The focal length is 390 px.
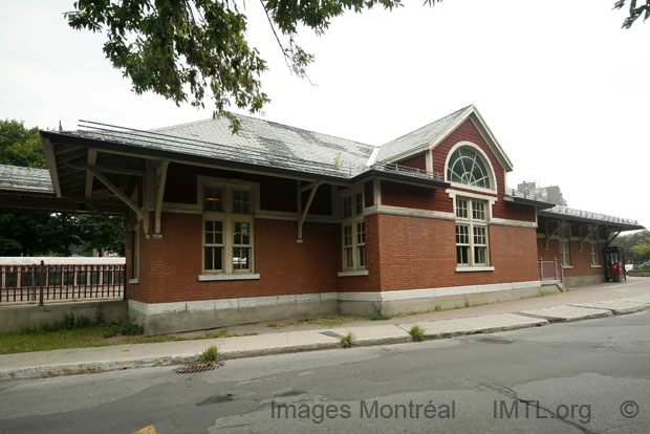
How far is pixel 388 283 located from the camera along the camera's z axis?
42.7 ft

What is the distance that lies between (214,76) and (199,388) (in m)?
5.26

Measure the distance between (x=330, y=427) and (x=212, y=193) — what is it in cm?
963

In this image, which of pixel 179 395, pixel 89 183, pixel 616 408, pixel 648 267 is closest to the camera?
pixel 616 408

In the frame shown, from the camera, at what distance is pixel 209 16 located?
633 centimetres

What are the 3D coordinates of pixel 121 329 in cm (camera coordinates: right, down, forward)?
(-607, 336, 1158)

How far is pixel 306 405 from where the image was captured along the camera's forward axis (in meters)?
4.83

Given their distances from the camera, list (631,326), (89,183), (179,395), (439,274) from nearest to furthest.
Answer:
1. (179,395)
2. (631,326)
3. (89,183)
4. (439,274)

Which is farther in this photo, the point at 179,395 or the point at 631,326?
the point at 631,326

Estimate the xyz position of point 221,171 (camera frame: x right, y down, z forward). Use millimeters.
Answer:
(-3321, -1467, 12500)

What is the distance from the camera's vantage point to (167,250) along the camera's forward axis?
36.8ft

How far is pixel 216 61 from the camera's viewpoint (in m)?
6.95

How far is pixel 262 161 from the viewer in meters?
11.7

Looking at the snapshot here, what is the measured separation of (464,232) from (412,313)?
4748mm

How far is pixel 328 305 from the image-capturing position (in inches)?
561

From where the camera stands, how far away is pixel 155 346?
8977mm

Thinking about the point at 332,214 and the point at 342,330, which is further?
the point at 332,214

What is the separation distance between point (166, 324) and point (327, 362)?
5.78 metres

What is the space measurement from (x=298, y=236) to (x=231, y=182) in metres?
2.99

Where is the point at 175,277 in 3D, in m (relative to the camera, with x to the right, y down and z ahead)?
(-4.32, 1.74, 11.24)

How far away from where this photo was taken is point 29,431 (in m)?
4.36

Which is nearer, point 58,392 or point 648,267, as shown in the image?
point 58,392

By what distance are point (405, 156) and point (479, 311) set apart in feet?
21.1
